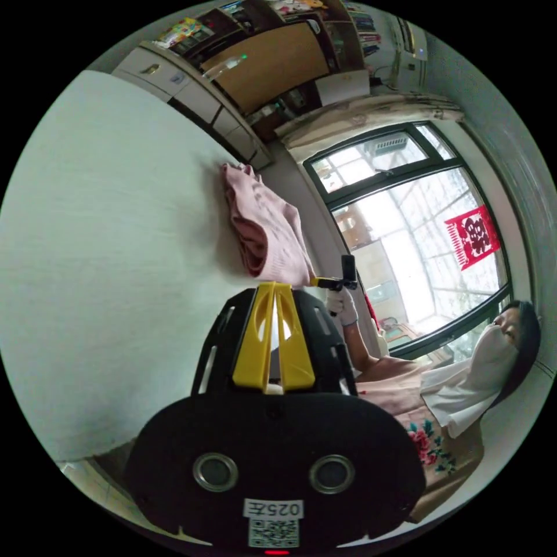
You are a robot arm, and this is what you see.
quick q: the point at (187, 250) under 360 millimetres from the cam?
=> yes
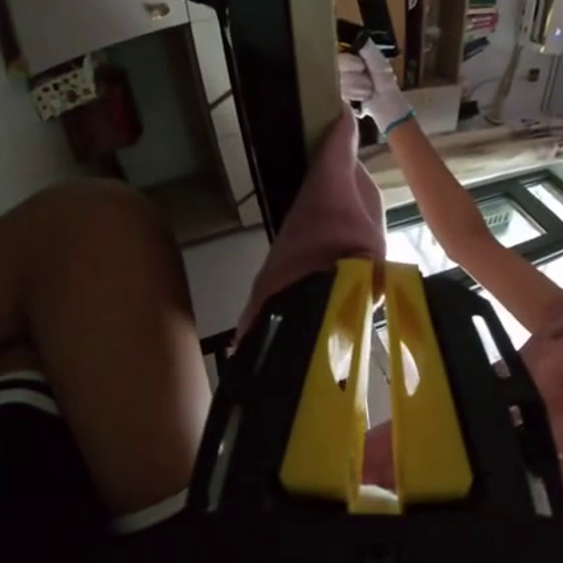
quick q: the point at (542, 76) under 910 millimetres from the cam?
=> no
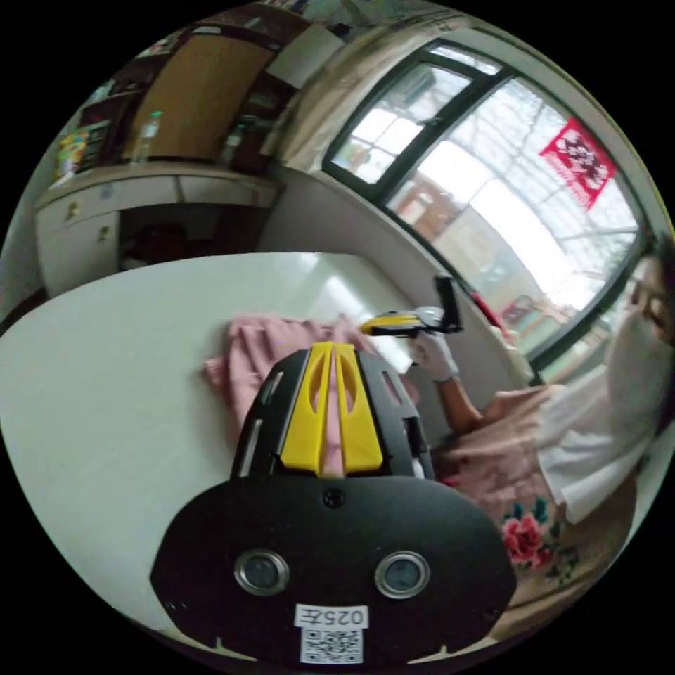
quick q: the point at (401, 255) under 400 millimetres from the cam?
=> no
